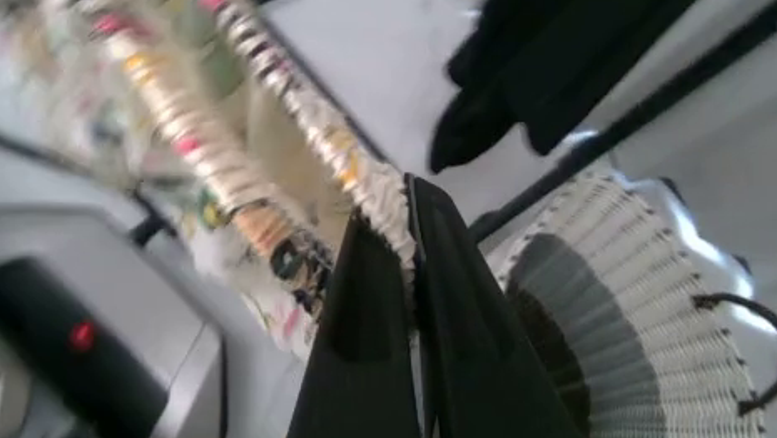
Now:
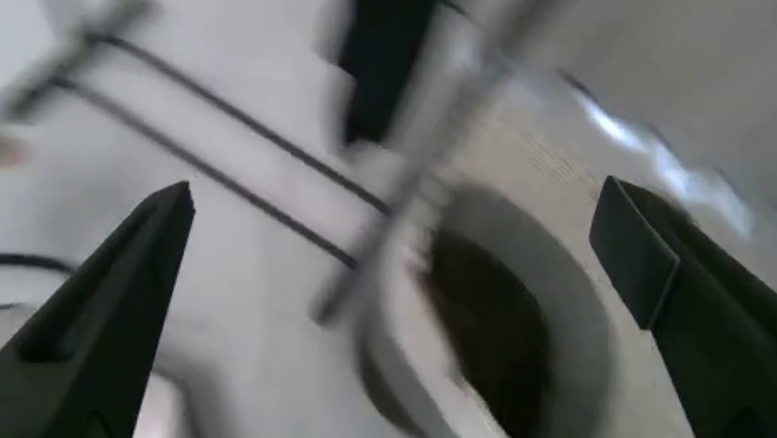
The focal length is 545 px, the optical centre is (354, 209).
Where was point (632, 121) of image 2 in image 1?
[719, 237]
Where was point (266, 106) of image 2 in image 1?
[369, 111]
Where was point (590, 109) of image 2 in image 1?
[679, 218]
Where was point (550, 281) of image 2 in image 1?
[605, 363]
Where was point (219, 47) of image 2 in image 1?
[342, 44]
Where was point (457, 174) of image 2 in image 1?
[545, 227]
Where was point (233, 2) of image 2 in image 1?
[366, 7]
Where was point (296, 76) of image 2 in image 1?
[405, 92]
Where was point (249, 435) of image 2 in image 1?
[259, 416]
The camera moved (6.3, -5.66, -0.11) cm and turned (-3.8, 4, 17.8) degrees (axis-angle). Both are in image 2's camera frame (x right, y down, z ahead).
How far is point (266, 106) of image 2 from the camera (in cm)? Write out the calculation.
In image 1: (369, 111)
Lens distortion: small
Without the rotation = (369, 111) rotated by (3.8, -4, -17.8) degrees = (295, 79)
Disparity in x = 295 - 266 = 29 px
Pixels from centre = 295 - 354 = -59 px
Depth = (focal length · move right - pixels from centre · move ahead) / disparity = (545 · 6.3 - (-59) · (-0.11)) / 29 = (3433.5 - 6.49) / 29 = 3427.01 / 29 = 118.2 cm
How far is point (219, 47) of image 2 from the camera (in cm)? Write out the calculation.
In image 1: (342, 44)
Lens distortion: small
Without the rotation = (342, 44) rotated by (3.8, -4, -17.8) degrees = (247, 21)
Disparity in x = 247 - 219 = 28 px
Pixels from centre = 247 - 354 = -107 px
Depth = (focal length · move right - pixels from centre · move ahead) / disparity = (545 · 6.3 - (-107) · (-0.11)) / 28 = (3433.5 - 11.77) / 28 = 3421.73 / 28 = 122.2 cm
